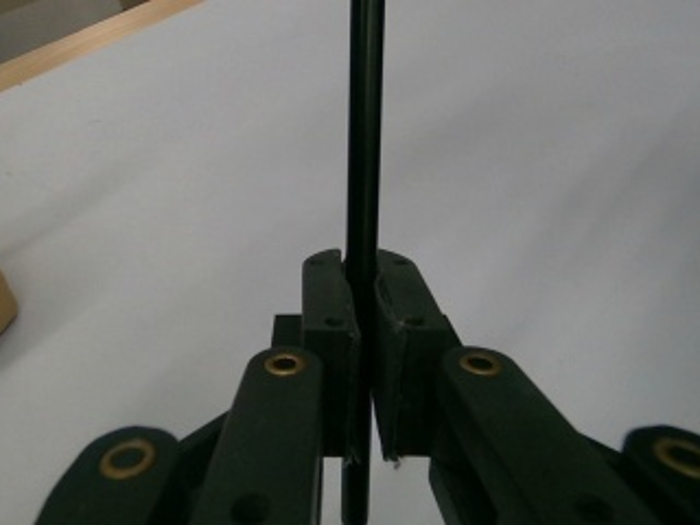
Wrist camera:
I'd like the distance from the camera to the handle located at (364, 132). 0.083 meters.
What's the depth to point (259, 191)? 0.254 meters.
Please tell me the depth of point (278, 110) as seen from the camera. 0.302 meters.
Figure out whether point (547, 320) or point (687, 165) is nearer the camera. Point (547, 320).
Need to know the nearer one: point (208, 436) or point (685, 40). Point (208, 436).
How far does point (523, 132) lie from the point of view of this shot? 0.283 meters.
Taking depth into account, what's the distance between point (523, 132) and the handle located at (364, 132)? 0.228 meters.
